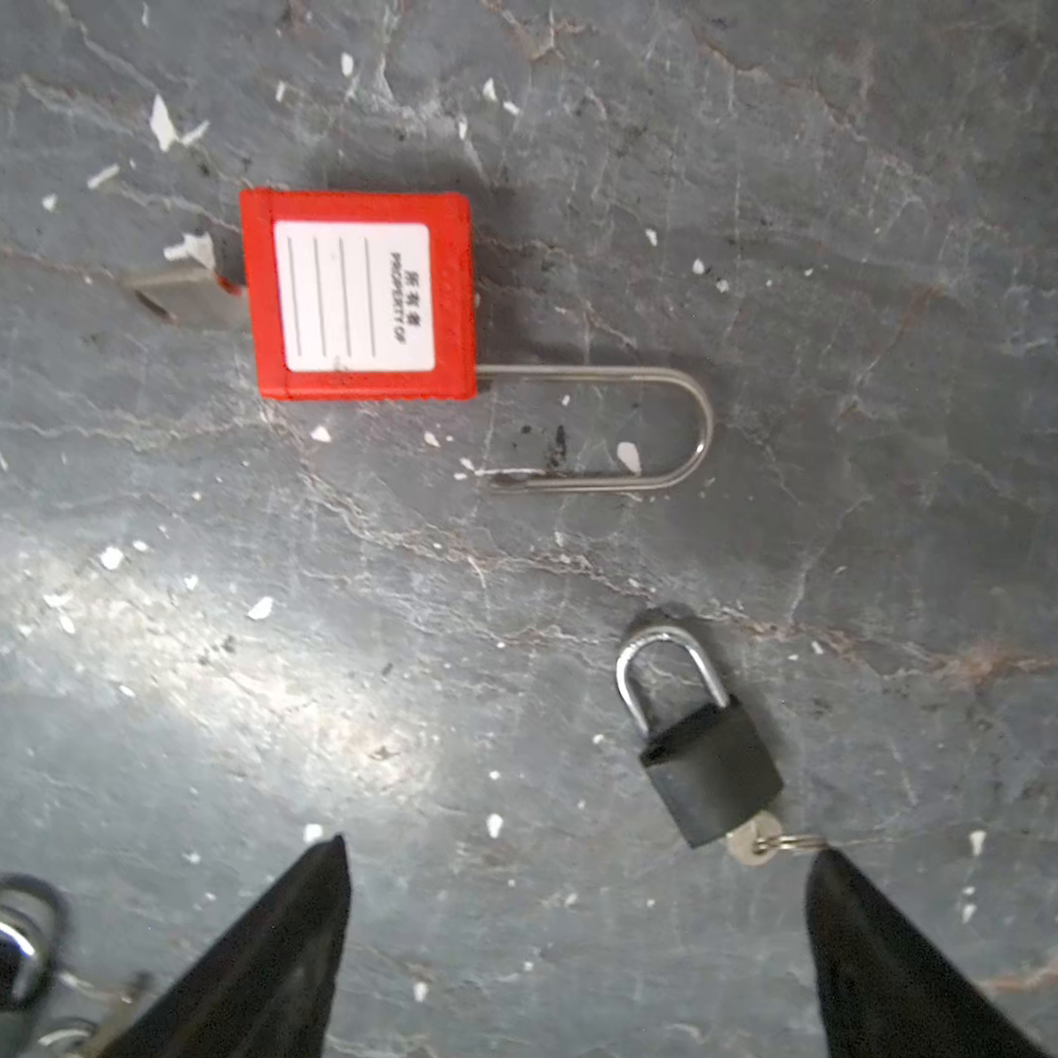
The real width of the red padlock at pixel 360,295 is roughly 46 mm.
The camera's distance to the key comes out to 131 mm.
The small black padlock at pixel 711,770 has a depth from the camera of 164 mm.
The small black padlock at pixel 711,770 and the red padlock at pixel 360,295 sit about 140 mm from each other.
